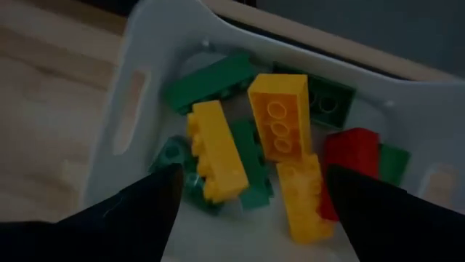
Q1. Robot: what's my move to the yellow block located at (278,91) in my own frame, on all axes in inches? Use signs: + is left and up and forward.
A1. (-0.6, +1.2, +1.6)

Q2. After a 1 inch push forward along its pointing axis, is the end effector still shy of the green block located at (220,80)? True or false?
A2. true

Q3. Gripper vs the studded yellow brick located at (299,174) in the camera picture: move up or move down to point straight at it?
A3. down

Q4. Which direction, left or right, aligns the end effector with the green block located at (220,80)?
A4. left

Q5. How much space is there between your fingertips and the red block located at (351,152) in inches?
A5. 3.3

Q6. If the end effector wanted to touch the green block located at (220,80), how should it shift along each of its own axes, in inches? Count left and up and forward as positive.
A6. (+0.8, +1.3, +2.7)

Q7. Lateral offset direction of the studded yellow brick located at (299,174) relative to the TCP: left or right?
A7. right

